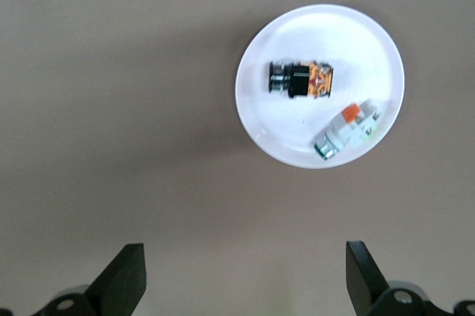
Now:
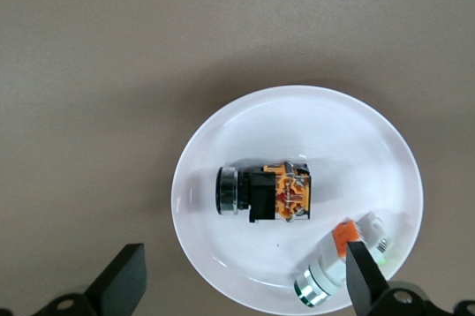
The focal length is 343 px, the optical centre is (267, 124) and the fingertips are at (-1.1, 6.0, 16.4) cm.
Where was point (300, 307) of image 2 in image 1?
[318, 162]
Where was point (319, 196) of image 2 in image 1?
[335, 86]
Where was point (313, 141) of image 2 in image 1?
[335, 47]
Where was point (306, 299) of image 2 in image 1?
[323, 154]
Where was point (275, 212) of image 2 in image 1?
[307, 91]
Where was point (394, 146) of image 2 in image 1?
[389, 53]
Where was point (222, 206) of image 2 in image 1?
[273, 87]
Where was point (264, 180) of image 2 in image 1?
[301, 71]
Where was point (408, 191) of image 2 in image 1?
[395, 86]
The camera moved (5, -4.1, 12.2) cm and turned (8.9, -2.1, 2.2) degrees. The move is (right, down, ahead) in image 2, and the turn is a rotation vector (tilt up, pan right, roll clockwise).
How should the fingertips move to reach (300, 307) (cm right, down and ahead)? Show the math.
In image 1: (318, 162)
Lens distortion: small
With the camera's turn undone = (318, 162) rotated by (-8.9, 2.1, -2.2) degrees = (335, 215)
Parallax in y = 215 − 307 = -92 px
Pixels from centre = 215 − 124 = 91 px
Depth = (focal length × move down − pixels from centre × move ahead) / parallax = (343 × (-4.1) − 91 × 12.2) / (-92) = (-1406.3 − 1110.2) / (-92) = -2516.5 / (-92) = 27.4 cm
Right of the camera ≈ 2.7 cm
Down from the camera ≈ 14.8 cm
From the fingertips = (right, down, depth) − fingertips = (2.7, 14.8, 27.4) − (-1.1, 6.0, 16.4) = (3.8, 8.8, 11.0) cm
Is that point where the fingertips would close? no
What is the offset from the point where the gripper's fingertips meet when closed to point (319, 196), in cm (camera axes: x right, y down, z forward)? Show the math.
In image 1: (335, 86)
Lens distortion: small
With the camera's turn undone = (335, 86) rotated by (-8.9, 2.1, -2.2) degrees = (347, 137)
Parallax in y = 137 − 196 = -59 px
Pixels from centre = 137 − 124 = 13 px
Depth = (focal length × move down − pixels from centre × move ahead) / parallax = (343 × (-4.1) − 13 × 12.2) / (-59) = (-1406.3 − 158.6) / (-59) = -1564.9 / (-59) = 26.5 cm
Right of the camera = (x − centre x) × depth / focal length = (319 − 267) × 26.5 / 343 = 4.0 cm
Down from the camera = (y − centre y) × depth / focal length = (196 − 124) × 26.5 / 343 = 5.6 cm
From the fingertips = (right, down, depth) − fingertips = (4.0, 5.6, 26.5) − (-1.1, 6.0, 16.4) = (5.1, -0.4, 10.1) cm
Is that point where the fingertips would close? no
